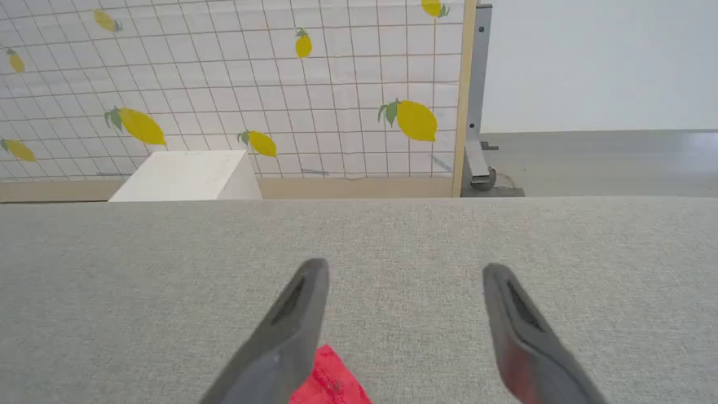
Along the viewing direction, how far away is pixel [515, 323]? The distance between the lens and pixel [515, 323] is 0.081 meters.
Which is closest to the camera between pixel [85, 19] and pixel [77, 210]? Out of pixel [85, 19] and pixel [77, 210], closest to the camera is pixel [77, 210].
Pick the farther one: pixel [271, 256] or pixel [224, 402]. Between pixel [271, 256] and pixel [224, 402], the greater distance from the camera belongs to pixel [271, 256].
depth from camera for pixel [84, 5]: Judging by eye, pixel [84, 5] is 0.763 meters from the camera.
